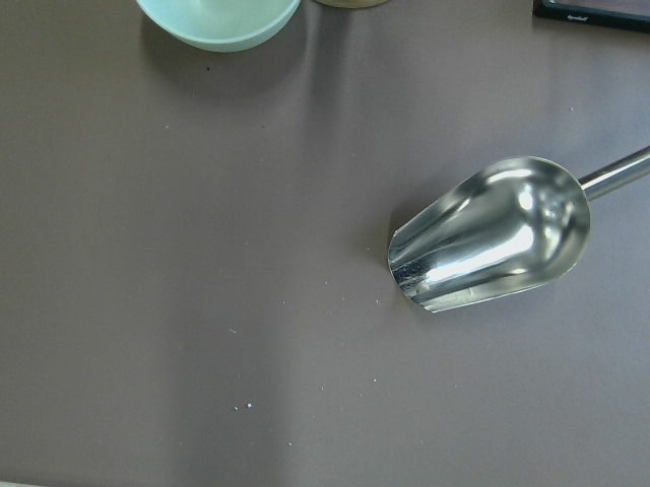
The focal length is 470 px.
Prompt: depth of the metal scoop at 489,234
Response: 355 millimeters

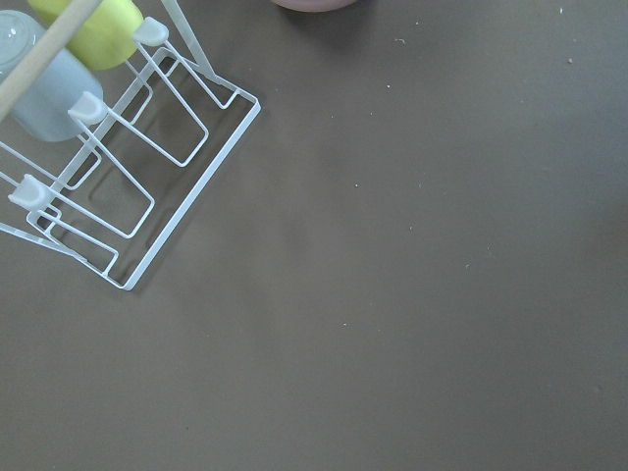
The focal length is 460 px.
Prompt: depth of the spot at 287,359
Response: 408 millimeters

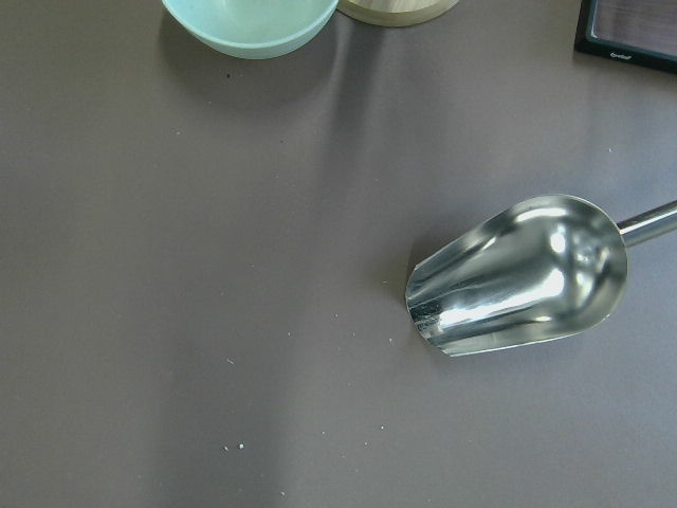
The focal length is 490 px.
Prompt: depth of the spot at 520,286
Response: 341 millimeters

